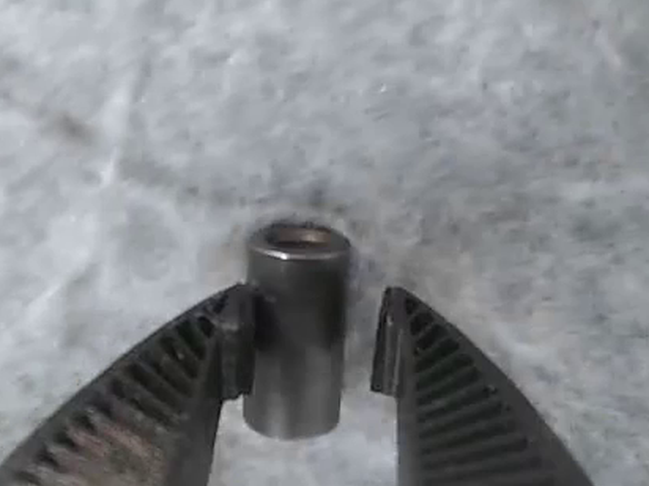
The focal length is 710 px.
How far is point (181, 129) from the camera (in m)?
0.127
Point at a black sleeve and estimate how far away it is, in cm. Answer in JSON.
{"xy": [298, 340], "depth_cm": 11.7}
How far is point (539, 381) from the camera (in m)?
0.135
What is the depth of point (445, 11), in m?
0.121
